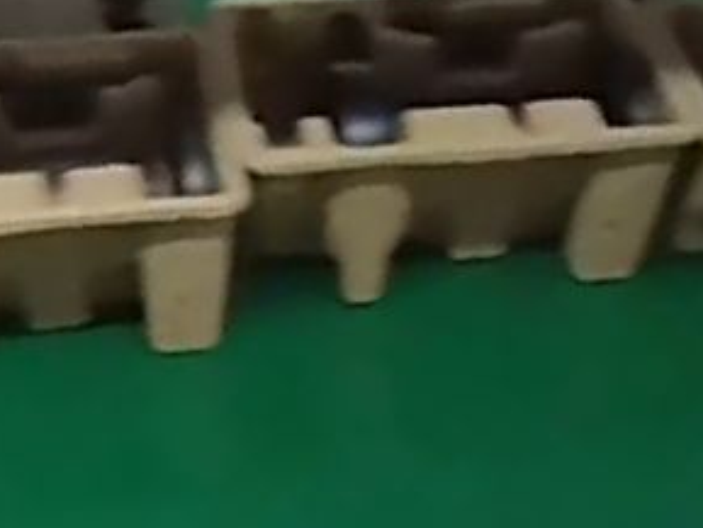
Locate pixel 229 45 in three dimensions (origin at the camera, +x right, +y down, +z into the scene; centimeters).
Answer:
(-6.2, -11.2, 72.3)

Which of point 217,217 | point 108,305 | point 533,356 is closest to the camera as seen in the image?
point 217,217

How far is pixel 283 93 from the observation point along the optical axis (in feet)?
2.415

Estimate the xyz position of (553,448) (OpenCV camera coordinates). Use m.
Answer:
(0.120, 0.110, 0.844)

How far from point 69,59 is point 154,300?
0.139 meters

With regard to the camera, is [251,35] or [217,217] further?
[251,35]

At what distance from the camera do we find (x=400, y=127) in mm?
698

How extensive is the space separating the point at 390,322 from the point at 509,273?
0.238ft

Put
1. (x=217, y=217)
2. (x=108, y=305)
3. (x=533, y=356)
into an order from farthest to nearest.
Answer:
(x=533, y=356)
(x=108, y=305)
(x=217, y=217)

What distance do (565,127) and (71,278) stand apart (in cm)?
25.7

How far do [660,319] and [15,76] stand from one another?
372 millimetres

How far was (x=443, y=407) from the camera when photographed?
82.5cm

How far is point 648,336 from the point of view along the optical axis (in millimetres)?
799

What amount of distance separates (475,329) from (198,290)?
0.590ft

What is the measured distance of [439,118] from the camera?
67.5 centimetres

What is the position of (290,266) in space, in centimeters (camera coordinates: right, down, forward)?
(-3.3, 0.1, 76.3)

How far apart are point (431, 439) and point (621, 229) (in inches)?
7.24

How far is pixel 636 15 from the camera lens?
0.762 meters

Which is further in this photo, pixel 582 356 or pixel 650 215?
pixel 582 356

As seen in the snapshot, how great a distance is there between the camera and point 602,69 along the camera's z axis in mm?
738

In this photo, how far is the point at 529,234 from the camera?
743mm

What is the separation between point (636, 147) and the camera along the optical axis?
0.675 m

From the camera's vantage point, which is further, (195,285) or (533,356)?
(533,356)
